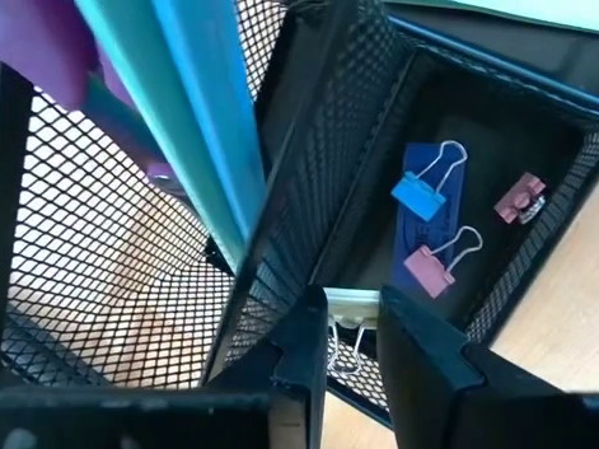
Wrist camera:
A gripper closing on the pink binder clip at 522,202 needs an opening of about 1.1 cm.
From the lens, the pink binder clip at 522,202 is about 13.0 cm away.
